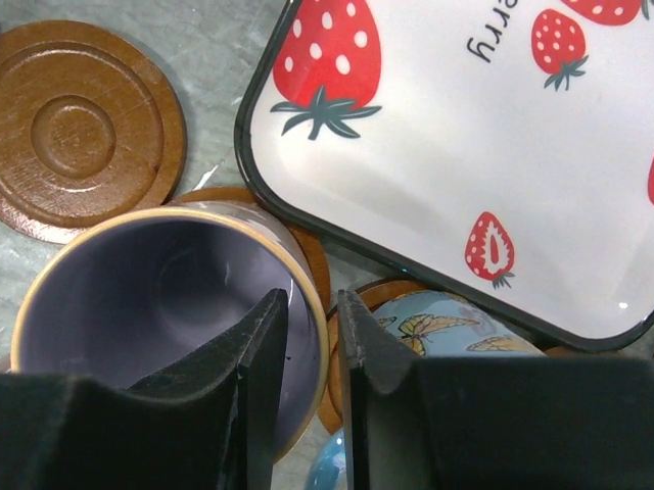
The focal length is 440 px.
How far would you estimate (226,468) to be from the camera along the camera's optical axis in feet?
0.25

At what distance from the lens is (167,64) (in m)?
0.23

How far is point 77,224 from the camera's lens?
0.23 meters

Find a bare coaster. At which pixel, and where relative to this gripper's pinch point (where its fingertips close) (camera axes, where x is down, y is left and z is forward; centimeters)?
(67, 128), offset (-7.7, 12.5, 7.2)

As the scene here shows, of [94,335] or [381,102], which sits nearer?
[94,335]

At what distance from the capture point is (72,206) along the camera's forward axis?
225mm

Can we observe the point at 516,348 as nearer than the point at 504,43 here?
Yes

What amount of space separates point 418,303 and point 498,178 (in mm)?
92

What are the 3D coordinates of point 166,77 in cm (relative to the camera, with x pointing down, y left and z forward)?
(-8.7, 8.3, 22.7)

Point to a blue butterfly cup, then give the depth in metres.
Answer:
(447, 327), 0.182 metres

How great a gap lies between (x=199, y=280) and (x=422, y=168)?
133 mm

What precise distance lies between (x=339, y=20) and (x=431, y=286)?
151 mm

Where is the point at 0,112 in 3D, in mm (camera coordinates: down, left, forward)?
(-65, 160, 215)

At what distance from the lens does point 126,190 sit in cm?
22.6

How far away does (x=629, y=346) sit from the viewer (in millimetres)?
278

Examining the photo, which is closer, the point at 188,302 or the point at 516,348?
the point at 516,348

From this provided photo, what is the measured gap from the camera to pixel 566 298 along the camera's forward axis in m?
0.26

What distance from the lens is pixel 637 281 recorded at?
26.3cm

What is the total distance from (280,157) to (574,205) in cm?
17.3
